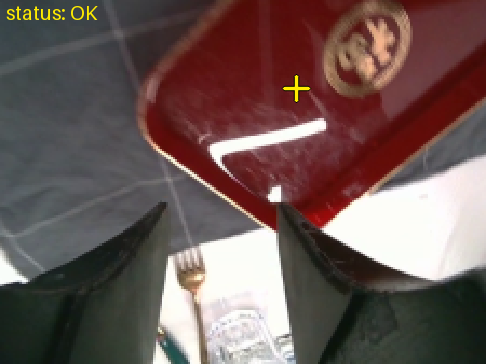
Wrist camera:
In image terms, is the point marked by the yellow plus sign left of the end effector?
no
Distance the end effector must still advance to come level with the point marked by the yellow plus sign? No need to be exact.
0.08 m
